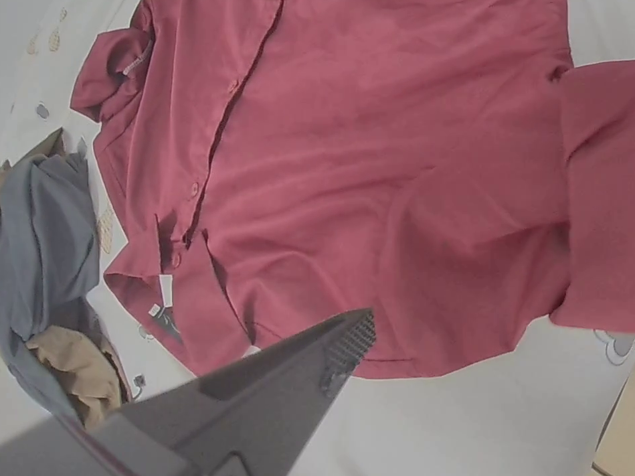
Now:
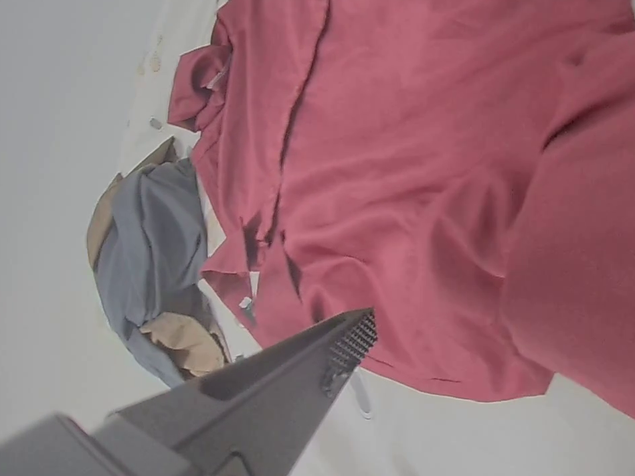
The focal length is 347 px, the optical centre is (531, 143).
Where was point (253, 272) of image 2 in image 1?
[165, 276]
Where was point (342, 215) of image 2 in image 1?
[289, 207]
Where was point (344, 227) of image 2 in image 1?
[293, 218]
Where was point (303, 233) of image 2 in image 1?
[240, 227]
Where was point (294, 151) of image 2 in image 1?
[227, 146]
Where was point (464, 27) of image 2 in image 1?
[427, 45]
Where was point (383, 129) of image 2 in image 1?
[339, 127]
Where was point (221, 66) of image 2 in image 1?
[140, 52]
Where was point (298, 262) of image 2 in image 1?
[224, 261]
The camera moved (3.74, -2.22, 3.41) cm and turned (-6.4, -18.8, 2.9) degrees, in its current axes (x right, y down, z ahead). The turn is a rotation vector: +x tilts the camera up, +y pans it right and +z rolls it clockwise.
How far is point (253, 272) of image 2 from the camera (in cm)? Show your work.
Same point in image 1: (165, 276)
Lens distortion: too large to triangulate
Depth ≈ 26.5 cm
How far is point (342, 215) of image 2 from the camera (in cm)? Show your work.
Same point in image 1: (289, 207)
Lens distortion: too large to triangulate
Depth ≈ 20.1 cm
